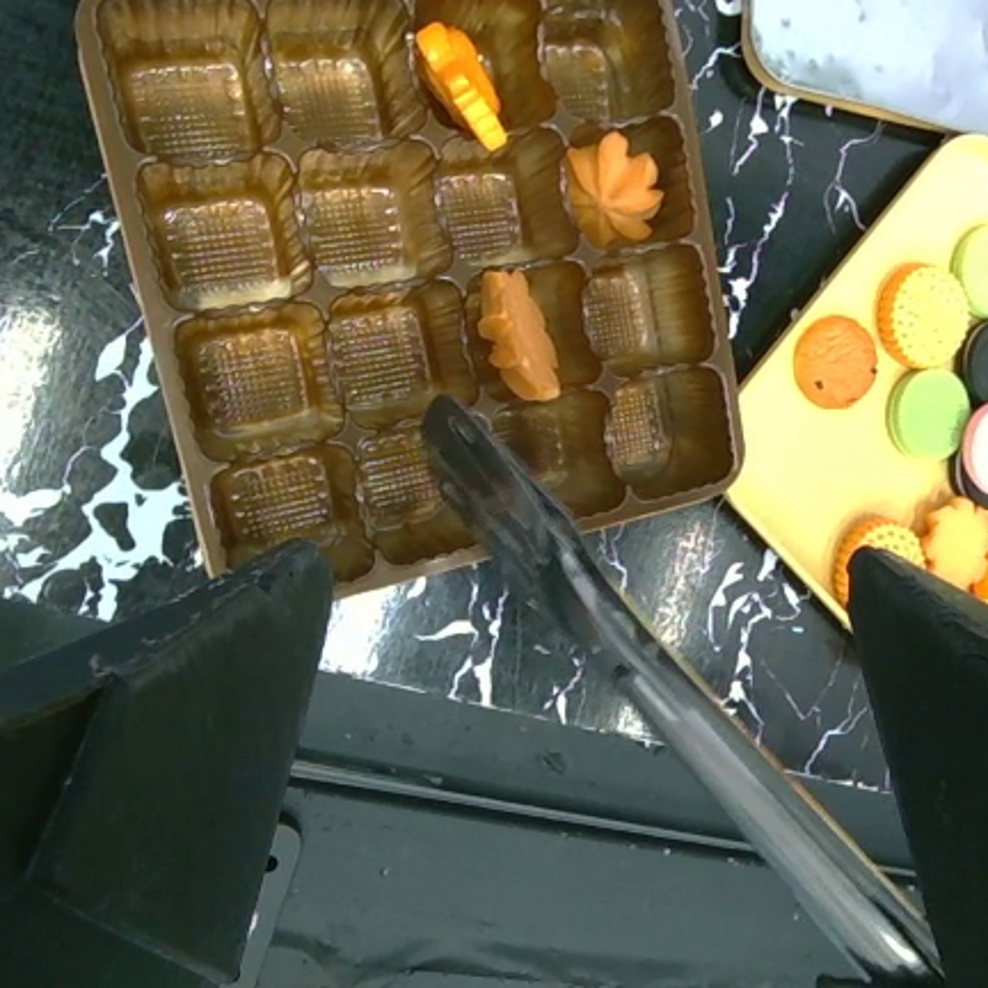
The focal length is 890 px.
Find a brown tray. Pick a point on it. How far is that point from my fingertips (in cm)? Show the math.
Where the fingertips would meet: pixel (593, 570), depth ≈ 14.9 cm
Brown tray: pixel (314, 218), depth ≈ 30.0 cm
Ahead = object depth − fingertip depth = 30.0 − 14.9 = 15.1 cm
Right of the fingertips ≈ -9.6 cm
Down from the fingertips ≈ -9.9 cm
Total distance = √(ahead² + right² + down²) = √(15.1² + (-9.6)² + (-9.9)²) = 20.4 cm
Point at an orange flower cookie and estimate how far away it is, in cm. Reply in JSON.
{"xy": [959, 531], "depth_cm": 42.0}
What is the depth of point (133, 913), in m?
0.086
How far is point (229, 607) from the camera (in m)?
0.110
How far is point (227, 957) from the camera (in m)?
0.109
